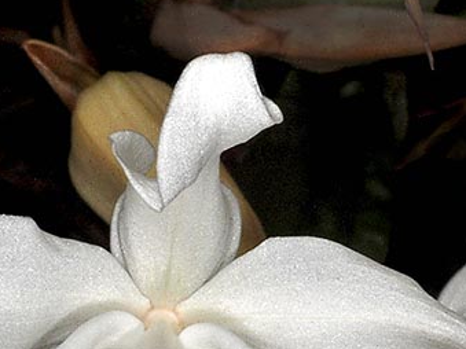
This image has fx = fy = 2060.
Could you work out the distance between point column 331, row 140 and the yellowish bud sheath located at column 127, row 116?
2.6 cm
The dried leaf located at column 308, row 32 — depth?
18.8 cm
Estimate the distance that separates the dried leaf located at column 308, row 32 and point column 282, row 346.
3.5 cm
